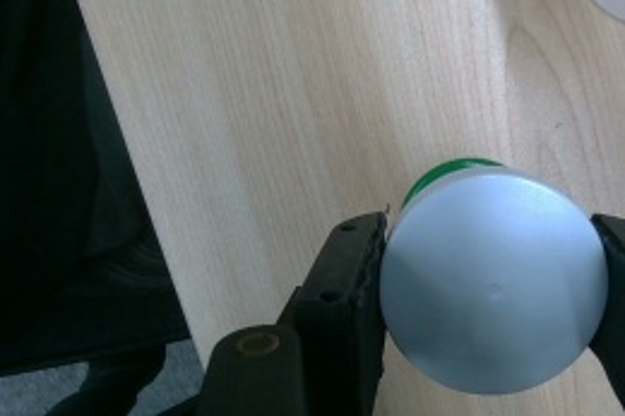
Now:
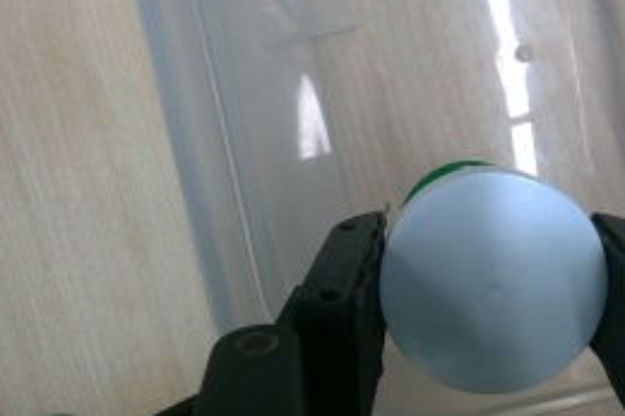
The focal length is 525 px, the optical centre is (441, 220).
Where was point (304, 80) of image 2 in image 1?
out of view
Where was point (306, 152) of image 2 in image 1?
out of view
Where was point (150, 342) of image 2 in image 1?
[359, 88]
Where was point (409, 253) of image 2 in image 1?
moved
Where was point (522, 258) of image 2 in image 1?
moved
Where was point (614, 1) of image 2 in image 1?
out of view
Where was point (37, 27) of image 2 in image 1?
out of view
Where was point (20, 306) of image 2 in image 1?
[223, 52]
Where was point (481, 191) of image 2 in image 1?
moved
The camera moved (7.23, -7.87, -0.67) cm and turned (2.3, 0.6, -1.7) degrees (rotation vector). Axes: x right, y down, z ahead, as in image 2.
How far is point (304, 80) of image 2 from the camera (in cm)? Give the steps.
Same point in image 1: out of view, so can't triangulate
Depth ≈ 17.0 cm
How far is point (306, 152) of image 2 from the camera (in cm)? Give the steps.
Same point in image 1: out of view, so can't triangulate
Depth ≈ 17.3 cm
